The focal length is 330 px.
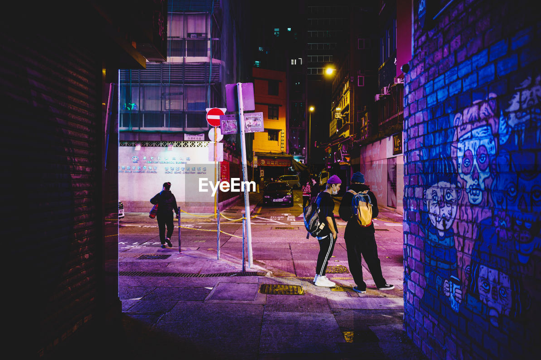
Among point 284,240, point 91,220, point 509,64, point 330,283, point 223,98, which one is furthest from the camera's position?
point 223,98

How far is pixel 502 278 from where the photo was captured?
2452 millimetres

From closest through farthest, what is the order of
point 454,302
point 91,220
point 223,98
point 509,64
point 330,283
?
point 509,64 < point 454,302 < point 91,220 < point 330,283 < point 223,98

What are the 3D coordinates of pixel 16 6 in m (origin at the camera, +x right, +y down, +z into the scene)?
(-2.20, -1.50, 2.87)

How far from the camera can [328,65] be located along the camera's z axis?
3702 centimetres

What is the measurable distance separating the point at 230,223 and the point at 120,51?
11.7m

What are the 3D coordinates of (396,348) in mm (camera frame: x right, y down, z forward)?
(1472, 1971, 3796)

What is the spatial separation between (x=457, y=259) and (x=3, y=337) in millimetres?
3966

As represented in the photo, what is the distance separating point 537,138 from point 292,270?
587 centimetres

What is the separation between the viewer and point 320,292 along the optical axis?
19.2 ft

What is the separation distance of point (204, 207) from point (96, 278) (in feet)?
49.8

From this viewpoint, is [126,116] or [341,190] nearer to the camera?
[126,116]

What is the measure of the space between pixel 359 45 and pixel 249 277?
89.0ft

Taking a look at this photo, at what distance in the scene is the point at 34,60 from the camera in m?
3.12

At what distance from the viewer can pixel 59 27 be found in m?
3.50

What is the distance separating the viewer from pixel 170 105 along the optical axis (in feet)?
65.5

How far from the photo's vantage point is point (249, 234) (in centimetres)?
751

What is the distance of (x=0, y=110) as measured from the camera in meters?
2.69

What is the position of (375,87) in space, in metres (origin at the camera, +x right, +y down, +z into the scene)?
(8.79, -7.74, 27.47)

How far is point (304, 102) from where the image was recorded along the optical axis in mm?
58818

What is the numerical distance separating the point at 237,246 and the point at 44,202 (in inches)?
285

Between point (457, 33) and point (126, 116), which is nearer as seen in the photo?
point (457, 33)
